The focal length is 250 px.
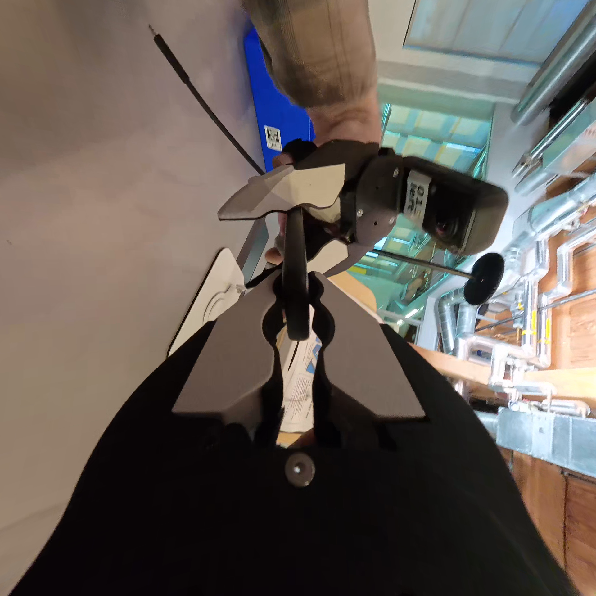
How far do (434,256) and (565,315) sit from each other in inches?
92.94

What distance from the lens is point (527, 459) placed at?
2.401 meters

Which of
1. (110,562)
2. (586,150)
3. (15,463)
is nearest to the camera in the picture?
(110,562)

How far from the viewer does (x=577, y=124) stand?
2.573 metres

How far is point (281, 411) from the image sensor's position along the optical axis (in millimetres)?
397

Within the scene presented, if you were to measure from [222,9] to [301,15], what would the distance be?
0.668ft

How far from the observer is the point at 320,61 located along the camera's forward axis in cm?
19.1

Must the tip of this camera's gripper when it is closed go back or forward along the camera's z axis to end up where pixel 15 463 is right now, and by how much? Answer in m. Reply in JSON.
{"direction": "forward", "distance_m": 0.066}

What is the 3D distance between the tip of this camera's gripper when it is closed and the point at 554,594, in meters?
0.135

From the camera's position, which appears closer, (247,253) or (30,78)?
(30,78)

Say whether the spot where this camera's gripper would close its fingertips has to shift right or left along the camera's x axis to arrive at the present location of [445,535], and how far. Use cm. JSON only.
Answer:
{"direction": "right", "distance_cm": 2.4}

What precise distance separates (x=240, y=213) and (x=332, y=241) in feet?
0.264

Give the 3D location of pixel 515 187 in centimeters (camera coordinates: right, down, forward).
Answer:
(293.7, -148.4, 337.2)

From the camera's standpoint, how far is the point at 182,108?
11.00 inches

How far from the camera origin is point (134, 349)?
318mm

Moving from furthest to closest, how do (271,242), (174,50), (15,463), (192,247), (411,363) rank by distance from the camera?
(271,242), (192,247), (174,50), (15,463), (411,363)

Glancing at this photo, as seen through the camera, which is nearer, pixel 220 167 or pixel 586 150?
pixel 220 167

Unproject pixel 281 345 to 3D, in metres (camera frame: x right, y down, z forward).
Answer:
(-0.027, 0.080, 0.421)

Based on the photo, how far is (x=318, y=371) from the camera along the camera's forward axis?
76 millimetres

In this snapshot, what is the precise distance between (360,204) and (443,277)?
4280 millimetres

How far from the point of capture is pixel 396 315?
416.8 cm

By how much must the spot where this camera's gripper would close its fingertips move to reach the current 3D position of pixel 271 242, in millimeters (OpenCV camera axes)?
(-77, -145, 564)

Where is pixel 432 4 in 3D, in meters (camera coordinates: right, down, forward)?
(1.881, -4.088, 3.487)

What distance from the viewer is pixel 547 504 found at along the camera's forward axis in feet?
7.483

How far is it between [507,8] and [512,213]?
2.721 metres

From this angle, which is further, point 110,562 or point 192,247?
point 192,247
